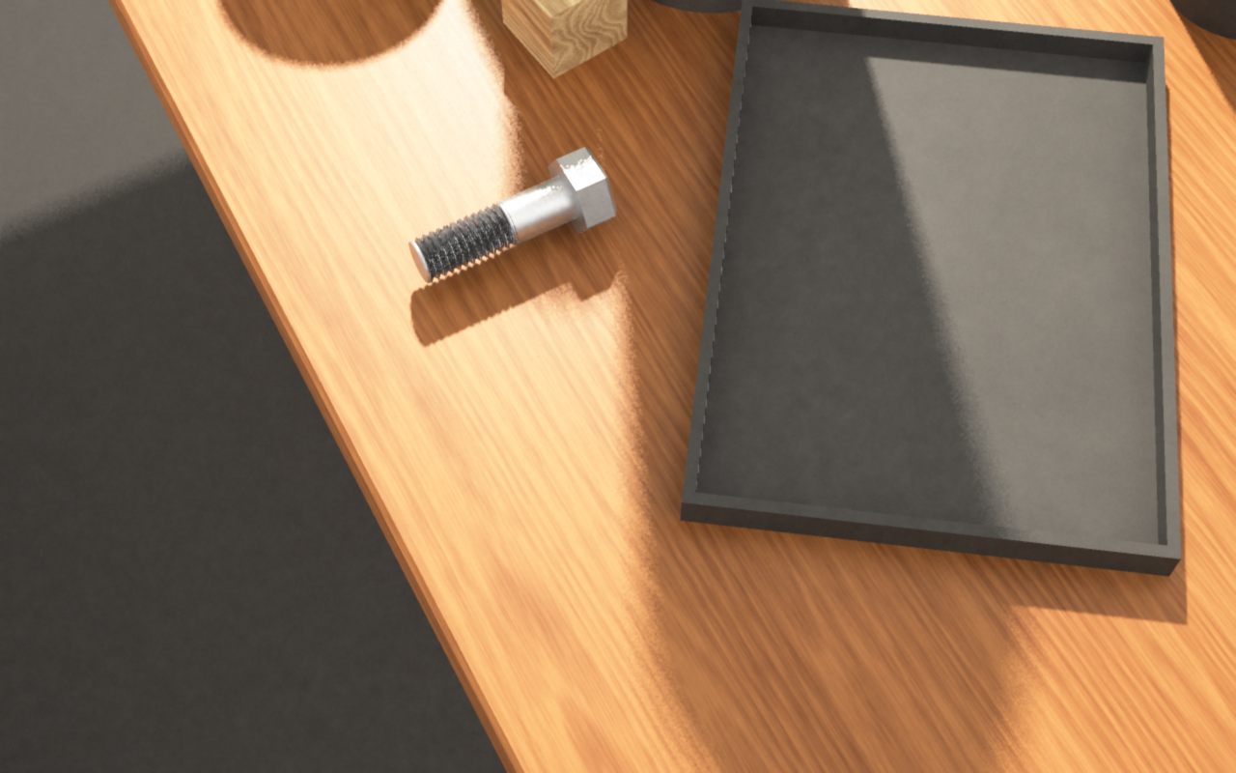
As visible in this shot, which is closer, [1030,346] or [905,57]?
[1030,346]

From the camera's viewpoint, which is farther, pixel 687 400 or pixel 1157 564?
pixel 687 400

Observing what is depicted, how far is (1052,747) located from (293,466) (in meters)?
0.98

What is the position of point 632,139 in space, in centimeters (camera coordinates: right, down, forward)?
(0.5, -8.6, 61.9)

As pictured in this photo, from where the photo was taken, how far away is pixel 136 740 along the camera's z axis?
1.30 meters

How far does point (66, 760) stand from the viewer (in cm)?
129.6

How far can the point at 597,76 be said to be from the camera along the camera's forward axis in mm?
632

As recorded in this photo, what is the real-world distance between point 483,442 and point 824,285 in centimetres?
12.5

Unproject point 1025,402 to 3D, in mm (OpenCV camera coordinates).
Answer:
(130, 5, 563)

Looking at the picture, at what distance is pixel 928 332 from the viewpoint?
57.6cm

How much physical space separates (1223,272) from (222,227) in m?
1.09

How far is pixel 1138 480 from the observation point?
549 millimetres

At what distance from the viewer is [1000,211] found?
600 mm

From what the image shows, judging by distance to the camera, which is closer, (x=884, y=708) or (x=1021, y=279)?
(x=884, y=708)

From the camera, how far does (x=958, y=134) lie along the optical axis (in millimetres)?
616

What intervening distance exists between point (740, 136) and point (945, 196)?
7.4 centimetres

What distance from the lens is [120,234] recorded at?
5.007ft
